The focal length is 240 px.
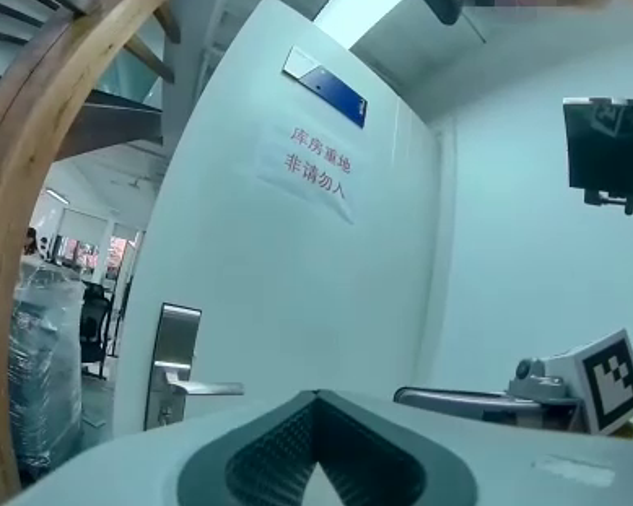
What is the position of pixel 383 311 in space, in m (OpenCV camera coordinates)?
(0.199, 0.172, 0.702)

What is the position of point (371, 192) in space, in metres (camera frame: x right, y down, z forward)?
(0.161, -0.176, 0.705)

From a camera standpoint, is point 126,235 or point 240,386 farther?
point 126,235

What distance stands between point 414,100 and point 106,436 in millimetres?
2892

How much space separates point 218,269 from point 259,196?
0.569 ft

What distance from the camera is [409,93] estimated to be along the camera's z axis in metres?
1.28

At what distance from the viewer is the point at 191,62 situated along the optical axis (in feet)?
3.80

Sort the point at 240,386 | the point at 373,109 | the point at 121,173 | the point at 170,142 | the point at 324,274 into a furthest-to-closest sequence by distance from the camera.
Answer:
the point at 121,173, the point at 170,142, the point at 373,109, the point at 324,274, the point at 240,386

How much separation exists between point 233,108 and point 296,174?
20.2cm

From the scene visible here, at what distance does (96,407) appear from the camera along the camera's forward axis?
1373 millimetres

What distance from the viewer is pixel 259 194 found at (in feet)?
1.64

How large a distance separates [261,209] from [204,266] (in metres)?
0.17

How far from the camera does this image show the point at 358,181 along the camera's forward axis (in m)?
0.68

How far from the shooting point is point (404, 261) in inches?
30.58

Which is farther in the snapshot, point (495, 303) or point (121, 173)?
point (121, 173)

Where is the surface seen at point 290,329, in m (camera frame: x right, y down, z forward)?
(-0.057, 0.168, 0.520)

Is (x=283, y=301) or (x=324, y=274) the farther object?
(x=324, y=274)

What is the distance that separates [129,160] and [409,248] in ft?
10.63

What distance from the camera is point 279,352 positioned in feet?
1.64

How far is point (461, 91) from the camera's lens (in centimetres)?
98.3

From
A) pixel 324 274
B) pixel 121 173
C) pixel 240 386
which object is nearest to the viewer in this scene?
pixel 240 386

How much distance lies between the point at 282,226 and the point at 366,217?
27.0 cm

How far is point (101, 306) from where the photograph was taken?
2.37m
